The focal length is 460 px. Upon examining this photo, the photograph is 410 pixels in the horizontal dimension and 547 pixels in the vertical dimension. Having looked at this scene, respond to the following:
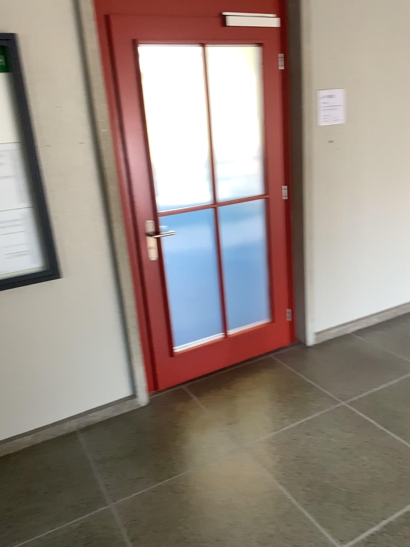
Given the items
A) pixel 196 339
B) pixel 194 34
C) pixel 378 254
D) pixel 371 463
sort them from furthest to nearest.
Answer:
pixel 378 254, pixel 196 339, pixel 194 34, pixel 371 463

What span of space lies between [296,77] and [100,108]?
4.09ft

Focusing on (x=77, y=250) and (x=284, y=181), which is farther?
(x=284, y=181)

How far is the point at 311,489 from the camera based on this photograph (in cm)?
198

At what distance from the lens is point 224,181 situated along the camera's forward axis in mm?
2771

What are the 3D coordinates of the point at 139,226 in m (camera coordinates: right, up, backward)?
(-0.36, 0.23, -2.54)

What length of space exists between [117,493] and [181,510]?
0.32 metres

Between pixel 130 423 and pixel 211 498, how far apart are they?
0.73 meters

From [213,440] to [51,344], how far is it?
988mm

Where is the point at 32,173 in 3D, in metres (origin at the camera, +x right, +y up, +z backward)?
(-0.82, 0.45, -2.17)

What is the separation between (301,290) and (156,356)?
43.8 inches

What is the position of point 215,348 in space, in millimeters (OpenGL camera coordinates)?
(76, -528, -2977)

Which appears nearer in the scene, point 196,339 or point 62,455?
point 62,455

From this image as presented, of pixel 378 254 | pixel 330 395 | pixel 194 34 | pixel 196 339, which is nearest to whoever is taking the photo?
pixel 194 34

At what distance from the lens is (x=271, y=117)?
282cm

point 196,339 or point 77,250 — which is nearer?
point 77,250

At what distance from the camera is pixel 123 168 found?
7.86ft

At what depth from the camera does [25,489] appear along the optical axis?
83.1 inches

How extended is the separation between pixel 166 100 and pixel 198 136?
268mm

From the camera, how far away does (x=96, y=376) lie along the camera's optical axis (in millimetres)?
2578

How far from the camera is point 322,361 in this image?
3.04 m

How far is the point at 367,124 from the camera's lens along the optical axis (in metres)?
3.12

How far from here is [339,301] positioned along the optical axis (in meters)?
3.37
